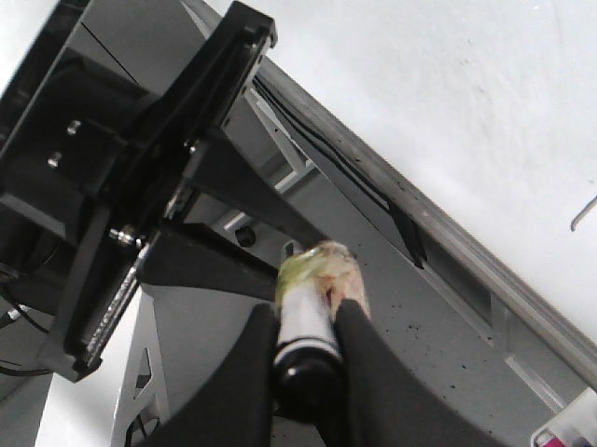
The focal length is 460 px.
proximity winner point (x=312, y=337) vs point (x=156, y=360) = point (x=312, y=337)
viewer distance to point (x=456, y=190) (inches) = 11
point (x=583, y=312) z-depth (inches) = 9
